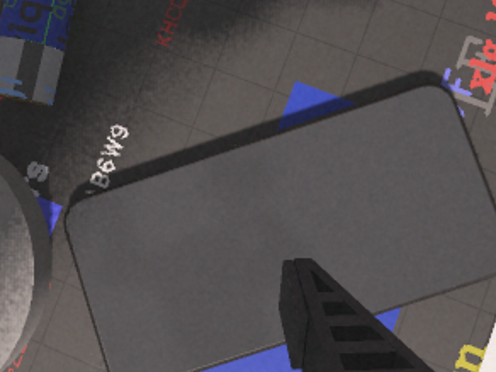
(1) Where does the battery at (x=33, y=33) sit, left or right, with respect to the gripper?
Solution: Left
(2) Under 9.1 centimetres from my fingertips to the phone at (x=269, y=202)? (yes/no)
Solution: No
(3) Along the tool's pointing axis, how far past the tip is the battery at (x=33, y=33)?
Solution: 13 centimetres
